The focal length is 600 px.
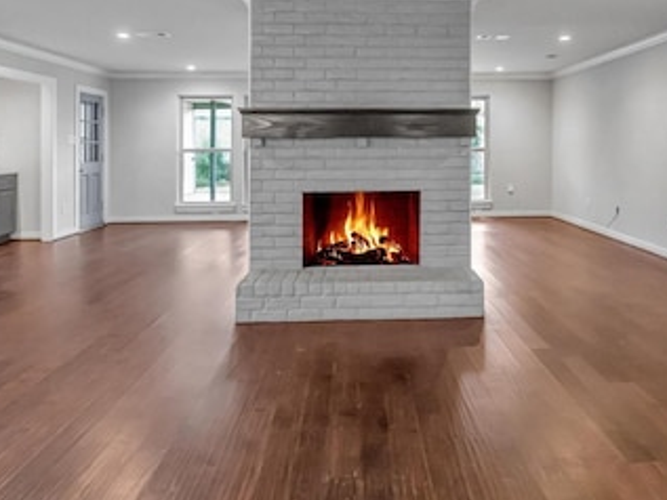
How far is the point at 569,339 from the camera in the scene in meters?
3.89

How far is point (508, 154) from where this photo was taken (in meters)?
9.67

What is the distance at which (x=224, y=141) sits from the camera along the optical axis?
9.96 meters

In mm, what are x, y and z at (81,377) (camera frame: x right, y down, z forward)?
(-1365, 681, 3551)

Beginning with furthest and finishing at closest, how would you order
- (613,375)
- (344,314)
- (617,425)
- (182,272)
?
(182,272) → (344,314) → (613,375) → (617,425)

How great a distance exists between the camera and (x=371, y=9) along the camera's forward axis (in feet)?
14.7

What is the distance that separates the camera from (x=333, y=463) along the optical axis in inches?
98.8

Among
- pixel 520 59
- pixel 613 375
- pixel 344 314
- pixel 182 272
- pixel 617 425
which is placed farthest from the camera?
pixel 520 59

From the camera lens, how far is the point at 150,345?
4064 mm

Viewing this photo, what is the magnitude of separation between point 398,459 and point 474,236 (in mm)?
5964

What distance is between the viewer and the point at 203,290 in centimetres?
554

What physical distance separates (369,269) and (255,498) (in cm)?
260

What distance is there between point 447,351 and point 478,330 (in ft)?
1.62

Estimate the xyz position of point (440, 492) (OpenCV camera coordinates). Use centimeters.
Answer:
(40, 88, 226)

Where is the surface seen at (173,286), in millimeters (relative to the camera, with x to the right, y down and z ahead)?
(-1425, 311, 5711)

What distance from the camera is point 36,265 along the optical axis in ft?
22.6

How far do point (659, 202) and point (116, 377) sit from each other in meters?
5.92

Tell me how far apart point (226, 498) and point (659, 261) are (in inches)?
225

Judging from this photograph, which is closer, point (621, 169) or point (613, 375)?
point (613, 375)

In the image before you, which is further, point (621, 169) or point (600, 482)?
point (621, 169)

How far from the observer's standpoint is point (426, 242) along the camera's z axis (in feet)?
15.5

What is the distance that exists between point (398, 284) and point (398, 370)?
106 centimetres
